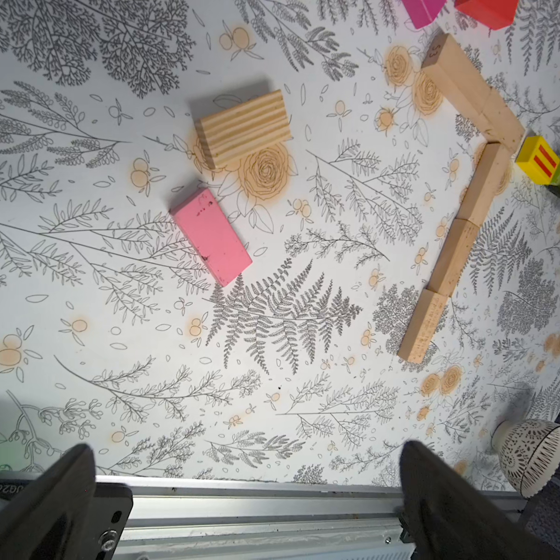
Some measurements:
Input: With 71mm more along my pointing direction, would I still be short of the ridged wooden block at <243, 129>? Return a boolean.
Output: true
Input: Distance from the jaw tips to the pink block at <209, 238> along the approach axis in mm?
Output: 138mm
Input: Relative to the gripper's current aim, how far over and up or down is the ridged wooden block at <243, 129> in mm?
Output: 0mm to the right; 77mm up
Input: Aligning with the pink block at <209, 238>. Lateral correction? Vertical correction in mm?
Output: 22mm to the left; 15mm up
